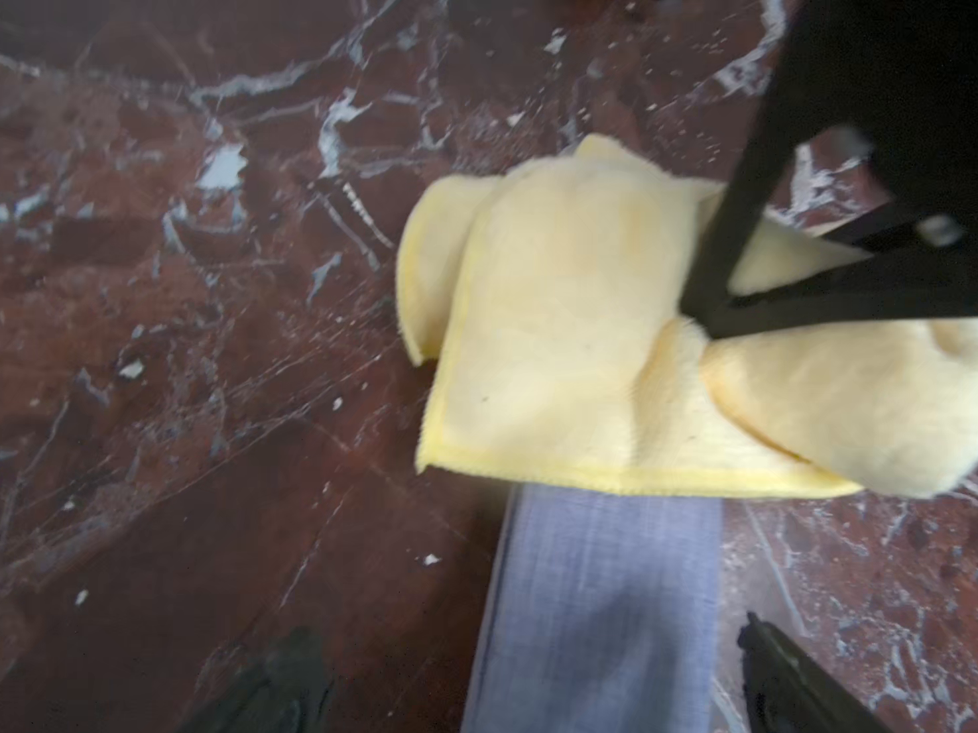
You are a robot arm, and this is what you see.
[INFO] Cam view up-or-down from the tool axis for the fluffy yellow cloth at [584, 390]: Up.
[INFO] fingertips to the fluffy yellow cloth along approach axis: 0.05 meters.
